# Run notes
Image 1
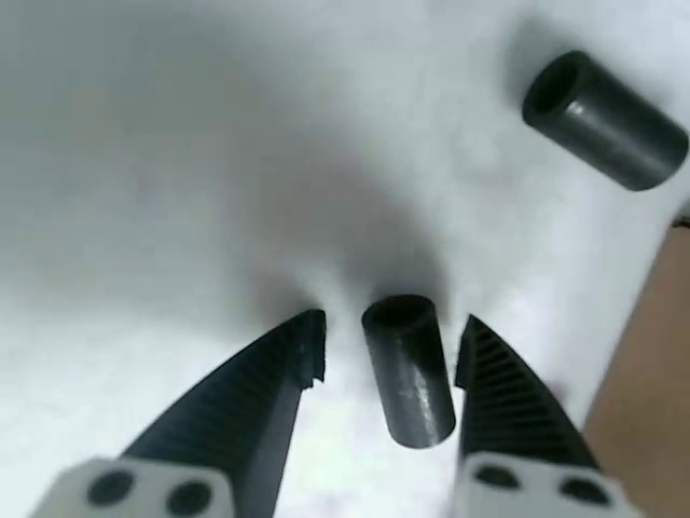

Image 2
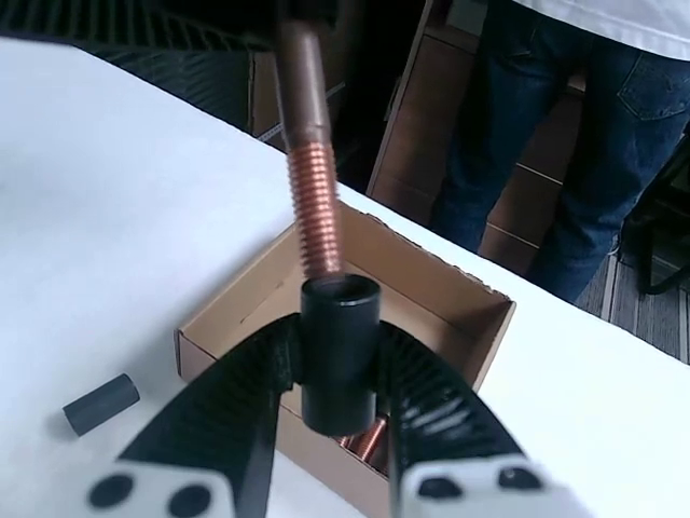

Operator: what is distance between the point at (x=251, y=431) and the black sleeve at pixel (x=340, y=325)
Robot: Going straight from the point at (x=251, y=431) to the black sleeve at pixel (x=340, y=325) covers 3.9 cm.
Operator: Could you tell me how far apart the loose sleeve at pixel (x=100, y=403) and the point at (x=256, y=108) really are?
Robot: From the loose sleeve at pixel (x=100, y=403) to the point at (x=256, y=108) it is 114.5 cm.
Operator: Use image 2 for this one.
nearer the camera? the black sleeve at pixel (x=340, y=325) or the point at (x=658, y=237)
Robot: Of the black sleeve at pixel (x=340, y=325) and the point at (x=658, y=237), the camera is closer to the black sleeve at pixel (x=340, y=325).
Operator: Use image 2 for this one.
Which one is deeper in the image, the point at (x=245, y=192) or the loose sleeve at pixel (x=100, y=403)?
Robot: Between the loose sleeve at pixel (x=100, y=403) and the point at (x=245, y=192), the object deeper in the scene is the point at (x=245, y=192).
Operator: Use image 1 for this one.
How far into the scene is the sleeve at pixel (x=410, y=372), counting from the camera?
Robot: The estimated depth of the sleeve at pixel (x=410, y=372) from the camera is 11.2 cm.
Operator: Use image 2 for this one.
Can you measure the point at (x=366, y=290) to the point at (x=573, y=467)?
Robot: As the crow flies, the point at (x=366, y=290) to the point at (x=573, y=467) is 25.7 cm.
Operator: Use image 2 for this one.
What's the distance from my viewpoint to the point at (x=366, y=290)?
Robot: Relative to the camera, the point at (x=366, y=290) sits at a depth of 12.9 cm.
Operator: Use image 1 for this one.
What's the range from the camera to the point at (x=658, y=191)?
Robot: Seen from the camera, the point at (x=658, y=191) lies at a depth of 13.3 cm.
